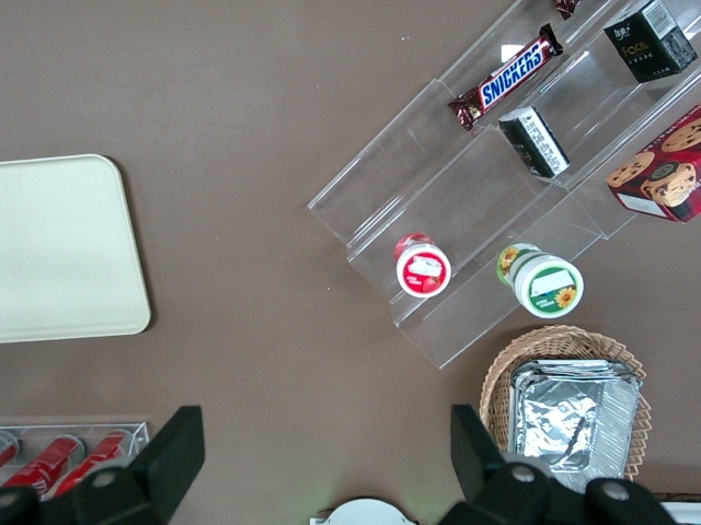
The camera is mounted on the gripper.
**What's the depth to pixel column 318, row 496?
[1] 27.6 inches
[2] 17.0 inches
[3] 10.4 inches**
1

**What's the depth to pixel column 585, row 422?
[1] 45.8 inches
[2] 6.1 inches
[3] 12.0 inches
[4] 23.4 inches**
4

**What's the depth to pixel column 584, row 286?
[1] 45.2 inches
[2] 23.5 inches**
2

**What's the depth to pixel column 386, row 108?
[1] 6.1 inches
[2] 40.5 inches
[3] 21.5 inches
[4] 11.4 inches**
3

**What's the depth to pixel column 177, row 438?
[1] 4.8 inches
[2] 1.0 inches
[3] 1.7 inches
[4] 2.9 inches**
1

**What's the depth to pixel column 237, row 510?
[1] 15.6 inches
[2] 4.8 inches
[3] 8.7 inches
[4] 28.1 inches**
4

